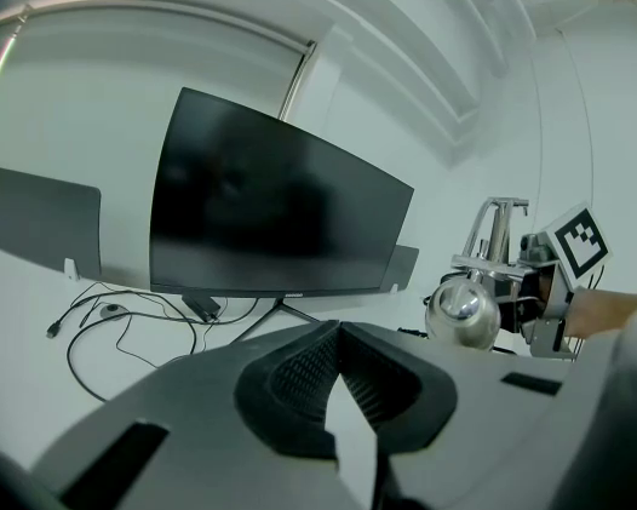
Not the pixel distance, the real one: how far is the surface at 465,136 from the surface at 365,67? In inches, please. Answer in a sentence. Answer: The distance is about 31.0 inches.
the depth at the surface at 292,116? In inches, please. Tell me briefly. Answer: Roughly 19.2 inches.
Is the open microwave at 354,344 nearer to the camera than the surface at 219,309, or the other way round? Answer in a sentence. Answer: This photo doesn't show any open microwave.
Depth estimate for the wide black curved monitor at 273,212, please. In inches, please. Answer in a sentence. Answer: The camera is 13.2 inches from the wide black curved monitor at 273,212.
